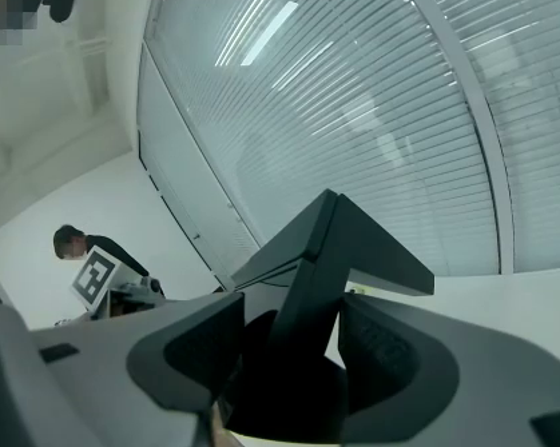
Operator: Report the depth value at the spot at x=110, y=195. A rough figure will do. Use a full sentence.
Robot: In this image, the depth of the spot at x=110, y=195 is roughly 2410mm.
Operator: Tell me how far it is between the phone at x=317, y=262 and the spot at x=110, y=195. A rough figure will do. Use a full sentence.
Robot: As the crow flies, the phone at x=317, y=262 to the spot at x=110, y=195 is 3367mm.
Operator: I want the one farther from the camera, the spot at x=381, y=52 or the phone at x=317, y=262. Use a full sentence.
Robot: In terms of distance to the camera, between the spot at x=381, y=52 and the phone at x=317, y=262 the larger belongs to the spot at x=381, y=52.
